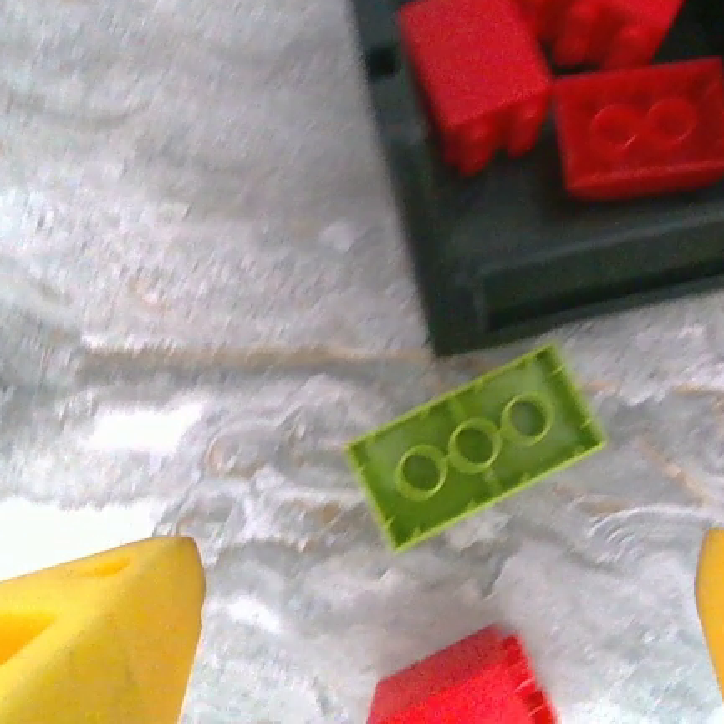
| lateral correction for the red lego at (649, 129) | 0.059 m right |
| tool tip to the red lego at (649, 129) along axis | 0.126 m |
